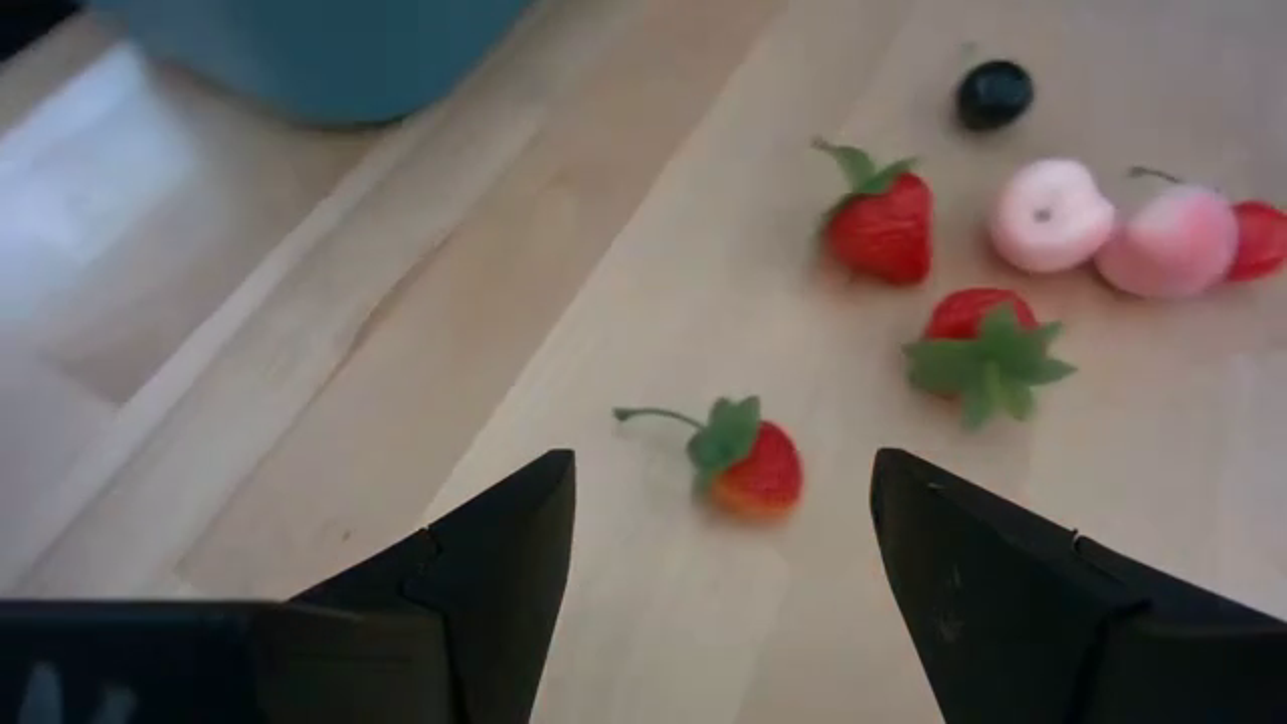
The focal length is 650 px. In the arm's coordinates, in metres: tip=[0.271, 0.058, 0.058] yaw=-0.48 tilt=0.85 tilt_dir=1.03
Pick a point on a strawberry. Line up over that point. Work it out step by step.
Strawberry: at (745, 455)
Where the gripper would land: (672, 567)
Error right in the picture ≈ 0.017 m
Error up in the picture ≈ 0.025 m
Picture right, in the arm's axes = (cos(yaw), sin(yaw)) = (cos(-0.48), sin(-0.48)) = (0.887, -0.462)
Picture up, in the arm's axes = (-sin(yaw), cos(yaw)) = (0.462, 0.887)
Move = error right · picture right + error up · picture up = 0.017 · (0.887, -0.462) + 0.025 · (0.462, 0.887) = (0.027, 0.014) m
New position = tip + move = (0.271, 0.058) + (0.027, 0.014) = (0.298, 0.072) m
Length of the move = √(0.027² + 0.014²) = 0.030 m
Lined up to begin with (within 0.02 m)? 0.030 ≥ 0.02, so no
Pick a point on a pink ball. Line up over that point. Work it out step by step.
Pink ball: at (1169, 258)
Where the gripper would land: (672, 567)
Error right in the picture ≈ 0.145 m
Error up in the picture ≈ 0.083 m
Picture right, in the arm's axes = (cos(yaw), sin(yaw)) = (cos(-0.48), sin(-0.48)) = (0.887, -0.462)
Picture up, in the arm's axes = (-sin(yaw), cos(yaw)) = (0.462, 0.887)
Move = error right · picture right + error up · picture up = 0.145 · (0.887, -0.462) + 0.083 · (0.462, 0.887) = (0.167, 0.007) m
New position = tip + move = (0.271, 0.058) + (0.167, 0.007) = (0.438, 0.065) m
Length of the move = √(0.167² + 0.007²) = 0.167 m
Lined up to begin with (within 0.02 m)? 0.167 ≥ 0.02, so no
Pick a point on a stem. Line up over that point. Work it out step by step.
Stem: at (624, 413)
Where the gripper would land: (672, 567)
Error right in the picture ≈ -0.013 m
Error up in the picture ≈ 0.043 m
Picture right, in the arm's axes = (cos(yaw), sin(yaw)) = (cos(-0.48), sin(-0.48)) = (0.887, -0.462)
Picture up, in the arm's axes = (-sin(yaw), cos(yaw)) = (0.462, 0.887)
Move = error right · picture right + error up · picture up = -0.013 · (0.887, -0.462) + 0.043 · (0.462, 0.887) = (0.008, 0.044) m
New position = tip + move = (0.271, 0.058) + (0.008, 0.044) = (0.279, 0.102) m
Length of the move = √(0.008² + 0.044²) = 0.045 m
Lined up to begin with (within 0.02 m)? 0.045 ≥ 0.02, so no
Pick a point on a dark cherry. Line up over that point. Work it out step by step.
Dark cherry: at (994, 93)
Where the gripper would land: (672, 567)
Error right in the picture ≈ 0.112 m
Error up in the picture ≈ 0.155 m
Picture right, in the arm's axes = (cos(yaw), sin(yaw)) = (cos(-0.48), sin(-0.48)) = (0.887, -0.462)
Picture up, in the arm's axes = (-sin(yaw), cos(yaw)) = (0.462, 0.887)
Move = error right · picture right + error up · picture up = 0.112 · (0.887, -0.462) + 0.155 · (0.462, 0.887) = (0.171, 0.086) m
New position = tip + move = (0.271, 0.058) + (0.171, 0.086) = (0.442, 0.144) m
Length of the move = √(0.171² + 0.086²) = 0.191 m
Lined up to begin with (within 0.02 m)? 0.191 ≥ 0.02, so no
